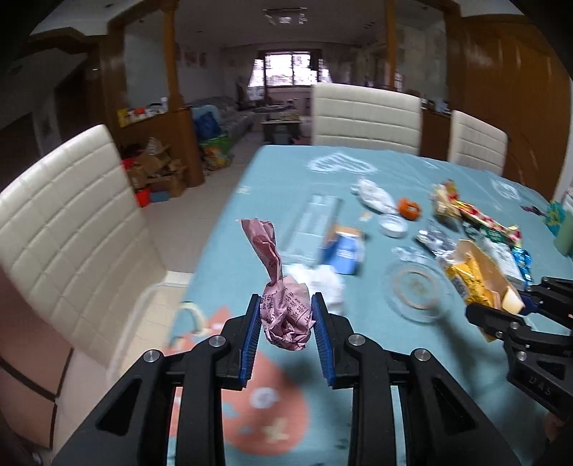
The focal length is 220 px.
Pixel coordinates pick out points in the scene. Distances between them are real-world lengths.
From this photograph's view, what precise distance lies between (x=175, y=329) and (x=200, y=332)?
0.029 meters

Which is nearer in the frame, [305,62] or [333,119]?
[333,119]

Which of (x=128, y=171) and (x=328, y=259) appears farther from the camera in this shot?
(x=128, y=171)

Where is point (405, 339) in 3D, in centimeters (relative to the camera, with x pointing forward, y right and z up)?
(16.7, 10.9, -8.8)

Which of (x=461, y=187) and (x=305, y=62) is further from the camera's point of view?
(x=305, y=62)

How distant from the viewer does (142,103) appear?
1776mm

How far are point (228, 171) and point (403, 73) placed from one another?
2439 millimetres

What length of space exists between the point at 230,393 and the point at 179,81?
423.9 centimetres

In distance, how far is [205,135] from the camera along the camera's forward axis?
2337 mm

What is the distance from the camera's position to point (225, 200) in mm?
1932

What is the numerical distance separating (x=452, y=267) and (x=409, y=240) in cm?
14.1

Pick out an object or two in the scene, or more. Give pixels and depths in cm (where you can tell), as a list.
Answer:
- small white dish (393, 225): 28.8 cm
- glass ashtray (415, 287)
- crumpled pink paper wrapper (283, 305): 11.2 cm

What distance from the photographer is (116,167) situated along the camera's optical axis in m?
0.400

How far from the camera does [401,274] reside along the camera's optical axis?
8.95 inches

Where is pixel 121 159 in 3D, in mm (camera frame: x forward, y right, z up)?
(1710, -1739, 883)

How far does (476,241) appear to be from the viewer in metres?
0.262

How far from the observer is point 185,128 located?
1814mm

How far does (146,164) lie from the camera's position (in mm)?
1780
